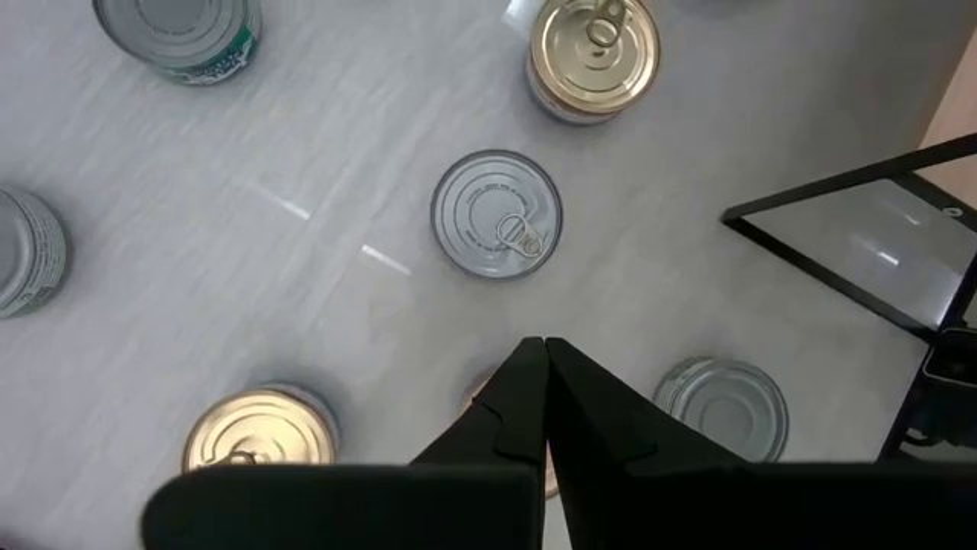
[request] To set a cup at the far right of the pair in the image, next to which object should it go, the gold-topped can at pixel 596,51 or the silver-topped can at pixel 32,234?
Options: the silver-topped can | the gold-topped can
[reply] the gold-topped can
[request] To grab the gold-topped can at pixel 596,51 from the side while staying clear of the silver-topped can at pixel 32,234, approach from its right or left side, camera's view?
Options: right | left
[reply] right
